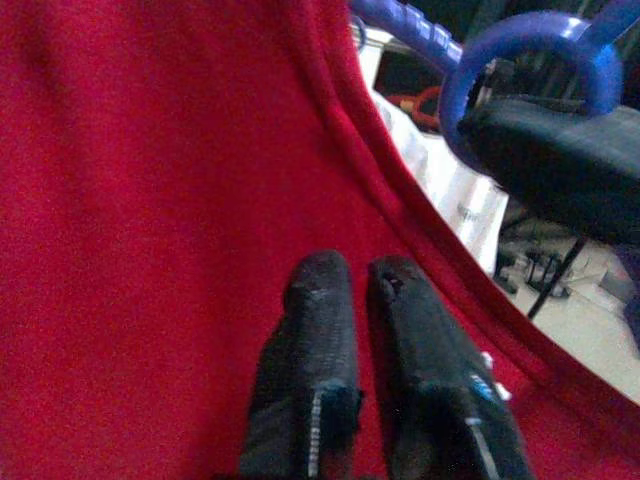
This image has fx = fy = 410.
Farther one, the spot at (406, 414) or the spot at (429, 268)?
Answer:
the spot at (429, 268)
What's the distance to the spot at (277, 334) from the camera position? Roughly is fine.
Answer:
7 centimeters
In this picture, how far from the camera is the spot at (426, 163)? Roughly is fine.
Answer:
66 centimeters
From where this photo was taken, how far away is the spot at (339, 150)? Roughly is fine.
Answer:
12 centimeters
